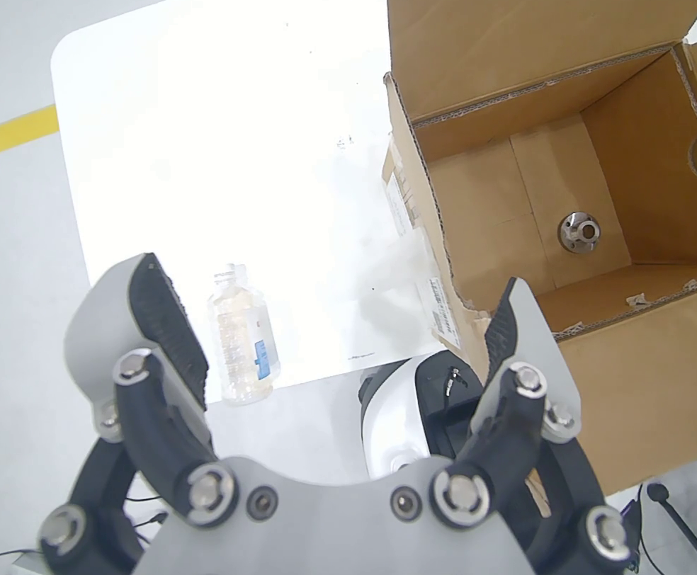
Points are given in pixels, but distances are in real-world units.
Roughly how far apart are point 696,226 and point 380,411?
64.6cm

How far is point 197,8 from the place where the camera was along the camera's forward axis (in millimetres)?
449

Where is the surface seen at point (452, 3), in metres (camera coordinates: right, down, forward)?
(0.073, -0.197, 0.217)

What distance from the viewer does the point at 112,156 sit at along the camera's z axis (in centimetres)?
46.4

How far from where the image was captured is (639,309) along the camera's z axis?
1.031ft

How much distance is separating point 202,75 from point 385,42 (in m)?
0.27

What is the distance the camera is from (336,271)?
0.48 metres

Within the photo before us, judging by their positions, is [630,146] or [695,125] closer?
[695,125]

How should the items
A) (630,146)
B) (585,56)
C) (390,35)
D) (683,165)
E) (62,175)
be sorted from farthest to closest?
(62,175) → (630,146) → (683,165) → (585,56) → (390,35)

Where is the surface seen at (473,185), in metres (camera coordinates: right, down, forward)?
(0.173, -0.140, 0.462)

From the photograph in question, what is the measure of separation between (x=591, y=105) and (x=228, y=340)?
1.911 ft

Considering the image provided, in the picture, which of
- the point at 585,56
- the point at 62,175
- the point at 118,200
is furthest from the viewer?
the point at 62,175

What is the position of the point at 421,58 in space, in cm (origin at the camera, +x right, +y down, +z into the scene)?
(5.7, -17.8, 25.0)

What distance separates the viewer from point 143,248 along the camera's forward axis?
1.552 ft

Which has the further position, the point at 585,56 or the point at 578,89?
the point at 578,89

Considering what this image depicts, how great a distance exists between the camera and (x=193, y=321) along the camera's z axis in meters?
0.48

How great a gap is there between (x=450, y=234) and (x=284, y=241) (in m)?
0.23

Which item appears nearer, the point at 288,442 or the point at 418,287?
the point at 418,287

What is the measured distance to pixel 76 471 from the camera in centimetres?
110.8

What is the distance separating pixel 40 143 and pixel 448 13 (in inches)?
57.26

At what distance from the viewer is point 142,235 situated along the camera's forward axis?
1.549ft

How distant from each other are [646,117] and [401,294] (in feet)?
1.15

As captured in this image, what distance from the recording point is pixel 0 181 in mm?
1063
